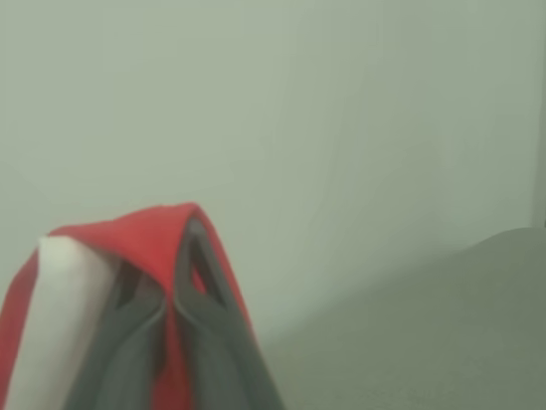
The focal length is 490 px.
Can you tell if the spot at pixel (220, 148) is closer to the camera than the spot at pixel (3, 25)?
[1] No
[2] Yes
1
Can you tell if the spot at pixel (293, 139) is closer to the camera than the spot at pixel (518, 108)?
[1] Yes
[2] No
1
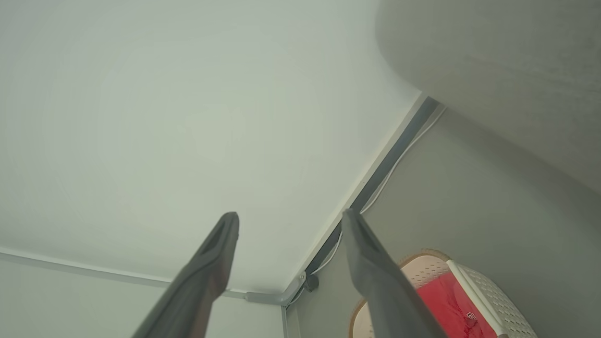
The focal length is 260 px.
Can you tell if the spot at pixel (529, 266) is closer to the camera than the spot at pixel (417, 232)?
[1] No
[2] Yes
2
Can you tell if the spot at pixel (538, 165) is closer to the camera than the spot at pixel (271, 149)?
[1] No
[2] Yes
2
